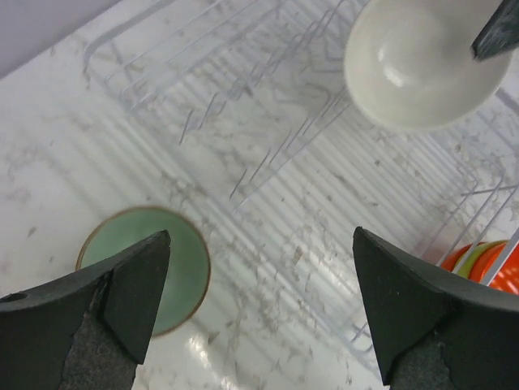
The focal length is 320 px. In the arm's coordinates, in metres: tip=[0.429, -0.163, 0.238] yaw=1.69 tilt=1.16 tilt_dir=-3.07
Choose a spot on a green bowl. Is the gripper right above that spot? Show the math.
Green bowl: at (182, 268)
Going straight down, the gripper lands at: (242, 266)
Error right in the image ≈ -0.066 m
Error up in the image ≈ -0.003 m
Image right, in the arm's axes = (cos(yaw), sin(yaw)) = (cos(1.69), sin(1.69)) = (-0.119, 0.993)
Image up, in the arm's axes = (-sin(yaw), cos(yaw)) = (-0.993, -0.119)
Move = error right × image right + error up × image up = -0.066 × (-0.119, 0.993) + (-0.003) × (-0.993, -0.119) = (0.011, -0.065) m
Target = tip + move = (0.429, -0.163) + (0.011, -0.065) = (0.440, -0.228) m
Distance to move = √(0.011² + (-0.065)²) = 0.066 m
Lined up (within 0.02 m)? 0.066 ≥ 0.02, so no
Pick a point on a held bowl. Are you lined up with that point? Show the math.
Held bowl: at (422, 69)
Going straight down, the gripper lands at: (242, 266)
Error right in the image ≈ 0.146 m
Error up in the image ≈ 0.156 m
Image right, in the arm's axes = (cos(yaw), sin(yaw)) = (cos(1.69), sin(1.69)) = (-0.119, 0.993)
Image up, in the arm's axes = (-sin(yaw), cos(yaw)) = (-0.993, -0.119)
Move = error right × image right + error up × image up = 0.146 × (-0.119, 0.993) + 0.156 × (-0.993, -0.119) = (-0.172, 0.126) m
Target = tip + move = (0.429, -0.163) + (-0.172, 0.126) = (0.257, -0.037) m
Distance to move = √((-0.172)² + 0.126²) = 0.213 m
Lined up (within 0.02 m)? 0.213 ≥ 0.02, so no
